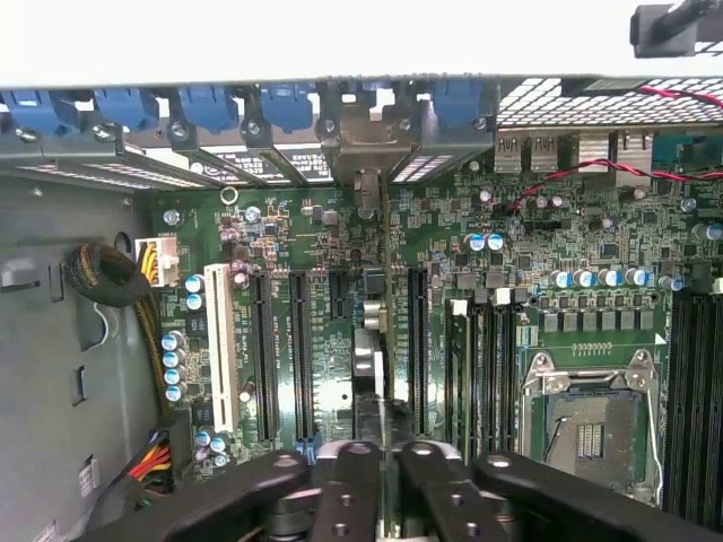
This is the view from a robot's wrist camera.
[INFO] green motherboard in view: yes
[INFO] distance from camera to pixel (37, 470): 15.3 centimeters
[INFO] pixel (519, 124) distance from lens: 18.9 centimeters
